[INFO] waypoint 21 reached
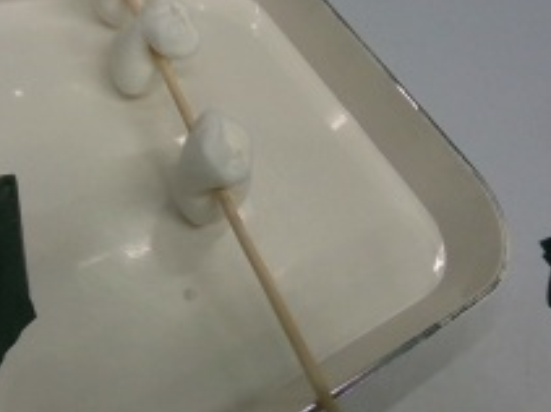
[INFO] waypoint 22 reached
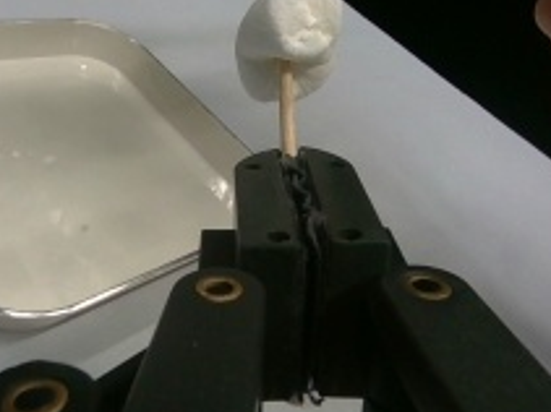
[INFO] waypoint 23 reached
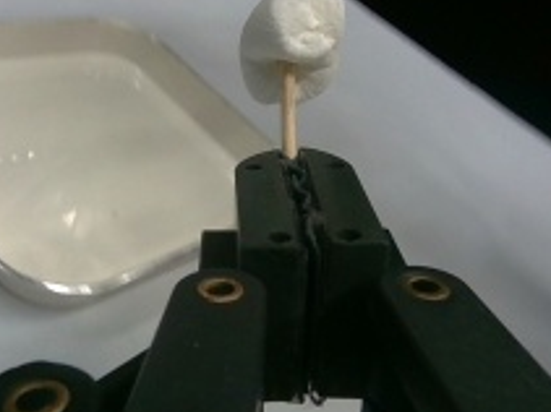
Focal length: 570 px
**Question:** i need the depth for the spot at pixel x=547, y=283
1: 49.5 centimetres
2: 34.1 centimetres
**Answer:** 2: 34.1 centimetres

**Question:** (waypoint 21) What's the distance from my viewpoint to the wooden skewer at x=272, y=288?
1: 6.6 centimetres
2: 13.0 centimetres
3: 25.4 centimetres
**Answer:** 2: 13.0 centimetres

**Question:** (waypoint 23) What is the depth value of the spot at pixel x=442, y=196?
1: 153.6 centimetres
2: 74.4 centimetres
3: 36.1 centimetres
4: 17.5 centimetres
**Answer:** 3: 36.1 centimetres

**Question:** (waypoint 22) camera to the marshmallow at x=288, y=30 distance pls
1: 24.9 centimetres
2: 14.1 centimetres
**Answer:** 2: 14.1 centimetres

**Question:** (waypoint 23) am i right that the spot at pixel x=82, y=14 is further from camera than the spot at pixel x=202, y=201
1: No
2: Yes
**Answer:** 2: Yes

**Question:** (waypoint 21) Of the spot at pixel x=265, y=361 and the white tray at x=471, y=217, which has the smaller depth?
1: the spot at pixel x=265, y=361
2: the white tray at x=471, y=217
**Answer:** 1: the spot at pixel x=265, y=361

